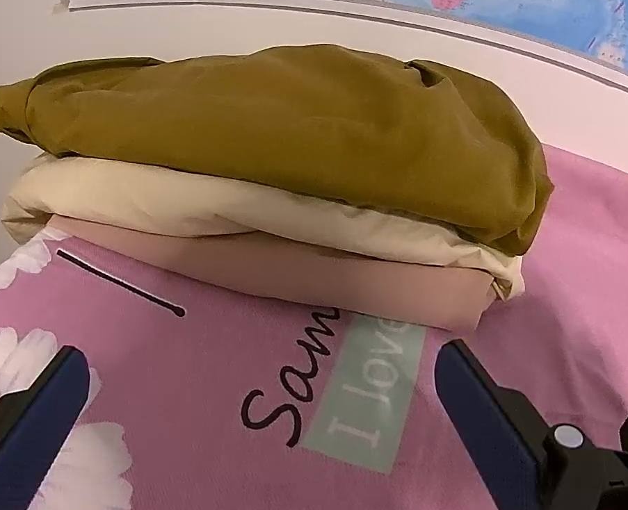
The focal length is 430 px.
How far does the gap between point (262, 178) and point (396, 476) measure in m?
0.174

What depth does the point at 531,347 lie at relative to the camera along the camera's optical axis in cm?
24.9

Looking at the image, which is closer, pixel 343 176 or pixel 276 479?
pixel 276 479

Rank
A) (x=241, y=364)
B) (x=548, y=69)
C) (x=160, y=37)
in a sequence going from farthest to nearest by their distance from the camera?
(x=160, y=37), (x=548, y=69), (x=241, y=364)

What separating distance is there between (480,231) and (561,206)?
0.749 feet

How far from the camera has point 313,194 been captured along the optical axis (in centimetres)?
23.7

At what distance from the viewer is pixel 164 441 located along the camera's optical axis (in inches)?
7.08

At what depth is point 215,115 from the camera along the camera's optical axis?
0.826 feet

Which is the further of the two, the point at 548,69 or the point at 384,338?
the point at 548,69

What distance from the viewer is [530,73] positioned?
0.366 metres

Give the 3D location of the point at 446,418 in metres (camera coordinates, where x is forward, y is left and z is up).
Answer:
(0.207, -0.072, -0.086)

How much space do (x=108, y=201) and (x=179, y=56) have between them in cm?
30.0

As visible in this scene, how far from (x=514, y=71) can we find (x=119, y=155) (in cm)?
37.5

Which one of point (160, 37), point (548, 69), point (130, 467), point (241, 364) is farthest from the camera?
point (160, 37)

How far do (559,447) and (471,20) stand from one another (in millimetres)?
410

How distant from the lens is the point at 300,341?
237 mm

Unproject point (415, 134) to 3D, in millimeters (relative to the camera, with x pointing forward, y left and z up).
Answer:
(234, -59, 68)

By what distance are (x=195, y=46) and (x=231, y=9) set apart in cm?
7.1

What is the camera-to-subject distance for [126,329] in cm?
22.6

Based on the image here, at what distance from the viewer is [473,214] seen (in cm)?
22.7

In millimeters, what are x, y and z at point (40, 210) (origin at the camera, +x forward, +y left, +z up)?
(288, 216, 33)

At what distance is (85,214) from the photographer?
272 millimetres

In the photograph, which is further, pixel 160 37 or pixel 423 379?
pixel 160 37
